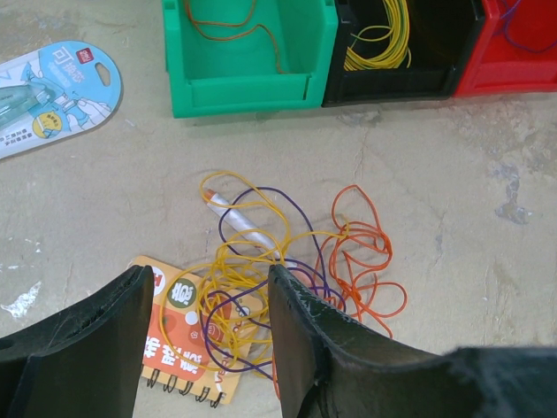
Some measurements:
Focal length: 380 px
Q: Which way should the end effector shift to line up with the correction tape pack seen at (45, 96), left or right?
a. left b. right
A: a
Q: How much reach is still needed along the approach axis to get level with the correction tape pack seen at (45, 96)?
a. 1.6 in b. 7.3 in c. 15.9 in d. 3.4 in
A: b
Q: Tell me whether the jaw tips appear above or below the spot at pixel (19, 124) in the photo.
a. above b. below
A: b
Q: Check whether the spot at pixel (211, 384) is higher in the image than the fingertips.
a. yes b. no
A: b
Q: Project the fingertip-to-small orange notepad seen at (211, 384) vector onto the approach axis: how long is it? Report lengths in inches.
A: 0.4 in
